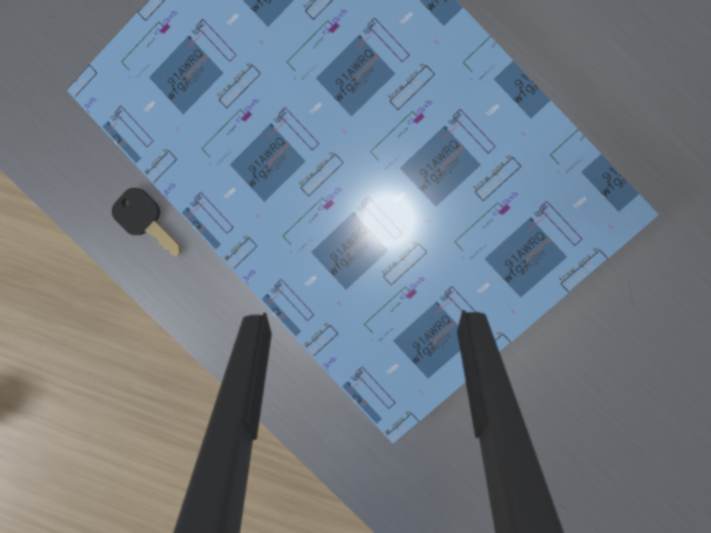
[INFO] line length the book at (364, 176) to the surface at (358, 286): 5 cm
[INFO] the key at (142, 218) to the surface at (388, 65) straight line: 13 cm
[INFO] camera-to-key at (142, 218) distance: 22 cm
